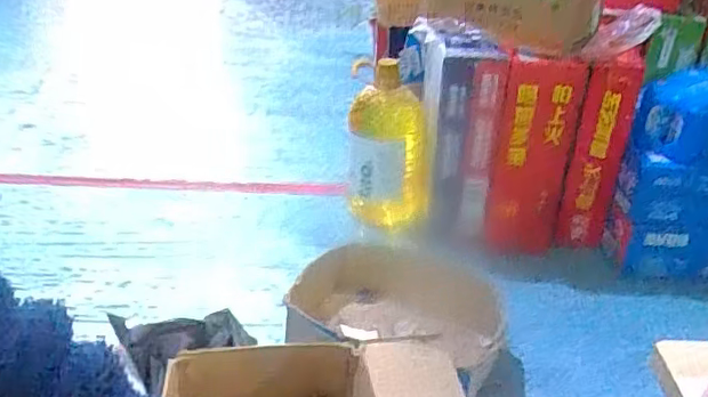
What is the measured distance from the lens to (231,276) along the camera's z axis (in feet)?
4.108

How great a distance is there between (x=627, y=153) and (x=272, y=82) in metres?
1.325

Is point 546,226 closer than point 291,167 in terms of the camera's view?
Yes

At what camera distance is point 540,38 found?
1.232 metres

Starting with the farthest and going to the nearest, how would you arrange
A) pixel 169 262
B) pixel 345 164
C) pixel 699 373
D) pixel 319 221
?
pixel 345 164 → pixel 319 221 → pixel 169 262 → pixel 699 373

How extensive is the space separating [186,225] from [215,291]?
9.18 inches

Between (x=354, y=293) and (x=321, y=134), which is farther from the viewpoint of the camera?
(x=321, y=134)

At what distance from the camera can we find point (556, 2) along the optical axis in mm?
1212

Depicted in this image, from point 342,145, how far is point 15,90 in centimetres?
108.5

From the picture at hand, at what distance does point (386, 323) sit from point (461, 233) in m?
0.279

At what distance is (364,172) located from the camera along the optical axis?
1459mm

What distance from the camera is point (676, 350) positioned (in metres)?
0.440

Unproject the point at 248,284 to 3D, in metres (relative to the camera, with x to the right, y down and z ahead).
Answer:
(-0.194, 0.158, 1.231)

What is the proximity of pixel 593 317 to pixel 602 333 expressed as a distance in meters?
0.045

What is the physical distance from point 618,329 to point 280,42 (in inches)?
63.25

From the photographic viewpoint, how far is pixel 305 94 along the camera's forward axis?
214.1 centimetres

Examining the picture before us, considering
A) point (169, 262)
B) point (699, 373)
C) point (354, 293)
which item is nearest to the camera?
point (699, 373)

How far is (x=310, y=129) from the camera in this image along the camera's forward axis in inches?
71.03

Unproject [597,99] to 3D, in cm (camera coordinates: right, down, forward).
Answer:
(45.4, -18.4, 125.0)

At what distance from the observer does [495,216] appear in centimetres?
133.1

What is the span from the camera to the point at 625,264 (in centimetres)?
133.5

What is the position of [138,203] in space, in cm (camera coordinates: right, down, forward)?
(-47.4, 1.1, 147.7)

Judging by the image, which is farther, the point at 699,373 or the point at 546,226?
the point at 546,226
